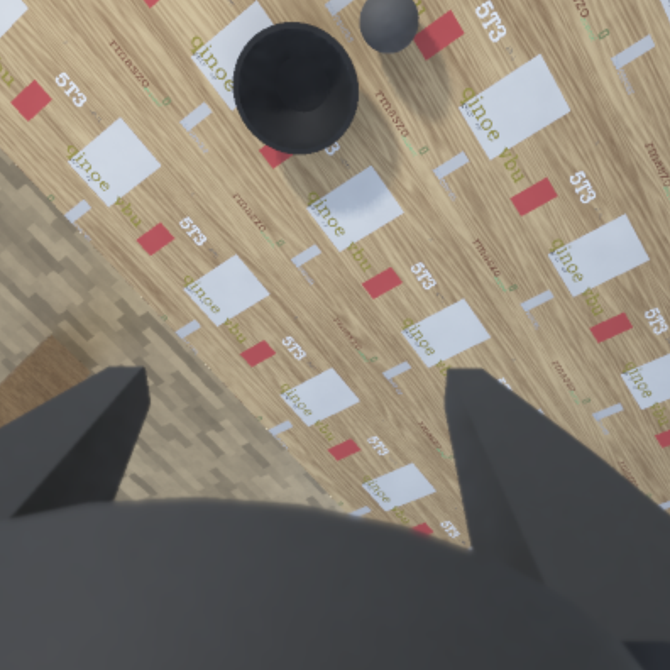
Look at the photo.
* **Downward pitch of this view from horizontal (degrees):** 56°
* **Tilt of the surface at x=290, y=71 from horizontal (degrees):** 1°
